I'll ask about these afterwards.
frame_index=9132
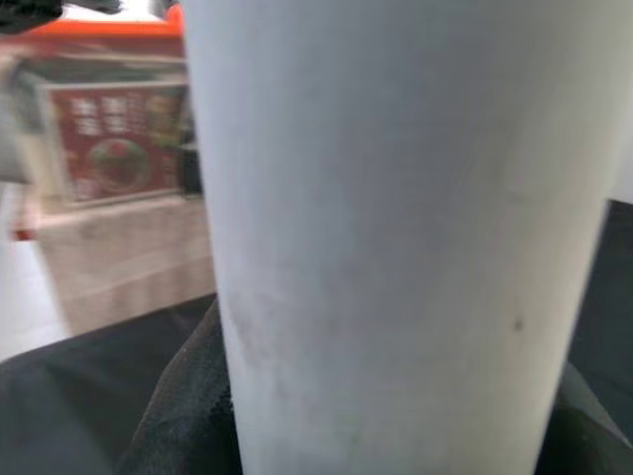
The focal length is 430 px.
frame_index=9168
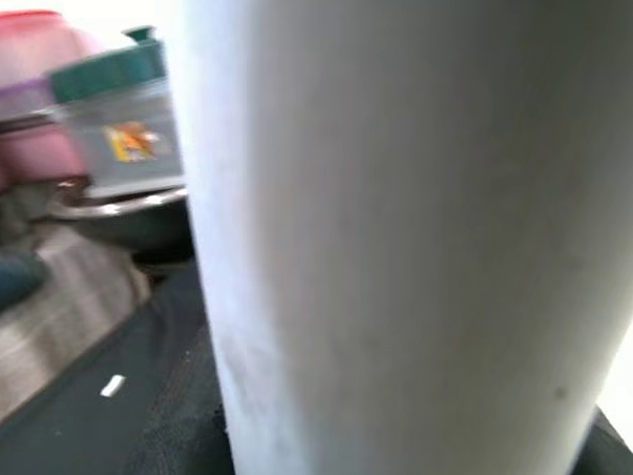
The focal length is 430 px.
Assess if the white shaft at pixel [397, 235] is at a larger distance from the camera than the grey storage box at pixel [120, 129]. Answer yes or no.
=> no
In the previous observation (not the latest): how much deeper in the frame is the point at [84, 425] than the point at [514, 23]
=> About 235 millimeters further away.
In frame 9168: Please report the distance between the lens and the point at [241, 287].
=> About 59 millimeters.
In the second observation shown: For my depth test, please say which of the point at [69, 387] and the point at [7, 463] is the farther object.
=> That would be the point at [69, 387].
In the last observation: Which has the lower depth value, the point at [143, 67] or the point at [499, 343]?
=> That would be the point at [499, 343].
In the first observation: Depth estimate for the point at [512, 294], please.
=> 49 millimeters, roughly.
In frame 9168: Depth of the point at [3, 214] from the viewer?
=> Estimated at 722 millimeters.
